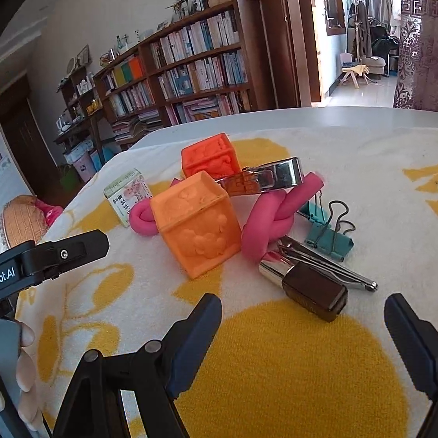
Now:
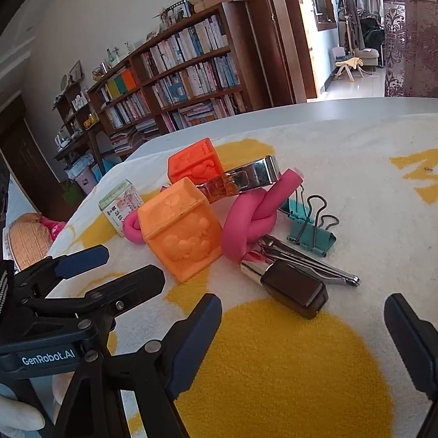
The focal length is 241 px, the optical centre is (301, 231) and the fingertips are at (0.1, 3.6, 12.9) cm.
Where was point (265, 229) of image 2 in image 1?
[284, 230]
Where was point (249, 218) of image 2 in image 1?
[271, 218]
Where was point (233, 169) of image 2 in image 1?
[257, 168]
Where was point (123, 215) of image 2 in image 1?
[130, 205]
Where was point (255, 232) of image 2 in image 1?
[276, 232]
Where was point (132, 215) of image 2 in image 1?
[140, 205]
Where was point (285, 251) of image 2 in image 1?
[304, 253]
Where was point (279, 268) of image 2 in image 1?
[301, 270]
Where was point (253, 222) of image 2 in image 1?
[274, 222]
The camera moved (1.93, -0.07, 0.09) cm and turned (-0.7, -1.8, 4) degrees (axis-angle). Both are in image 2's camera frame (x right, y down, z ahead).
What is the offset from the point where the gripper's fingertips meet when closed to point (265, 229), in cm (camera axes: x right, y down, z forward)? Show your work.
Same point in image 1: (284, 230)
Lens distortion: small
Corrected for the turn = (284, 230) rotated by (0.7, 1.8, -4) degrees = (291, 228)
Disparity in x = 291 - 265 = 26 px
Pixels from centre = 291 - 301 = -10 px
Depth = (focal length * move right - pixels from centre * move ahead) / disparity = (241 * 1.93 - (-10) * 0.09) / 26 = (465.13 - (-0.9)) / 26 = 466.03 / 26 = 17.9 cm
Right of the camera = (x - centre x) * depth / focal length = (265 - 301) * 17.9 / 241 = -2.7 cm
Down from the camera = (y - centre y) * depth / focal length = (229 - 231) * 17.9 / 241 = -0.1 cm
Offset = (right, down, depth) - fingertips = (-2.7, -0.1, 17.9) - (0.1, 3.6, 12.9) = (-2.8, -3.7, 5.0) cm
Between the fingers? no
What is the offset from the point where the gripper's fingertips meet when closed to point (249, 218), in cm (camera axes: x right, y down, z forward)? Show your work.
Same point in image 1: (271, 218)
Lens distortion: small
Corrected for the turn = (271, 218) rotated by (0.7, 1.8, -4) degrees = (278, 217)
Disparity in x = 278 - 249 = 29 px
Pixels from centre = 278 - 301 = -23 px
Depth = (focal length * move right - pixels from centre * move ahead) / disparity = (241 * 1.93 - (-23) * 0.09) / 29 = (465.13 - (-2.07)) / 29 = 467.2 / 29 = 16.1 cm
Right of the camera = (x - centre x) * depth / focal length = (249 - 301) * 16.1 / 241 = -3.5 cm
Down from the camera = (y - centre y) * depth / focal length = (218 - 231) * 16.1 / 241 = -0.9 cm
Offset = (right, down, depth) - fingertips = (-3.5, -0.9, 16.1) - (0.1, 3.6, 12.9) = (-3.6, -4.5, 3.2) cm
Between the fingers? no
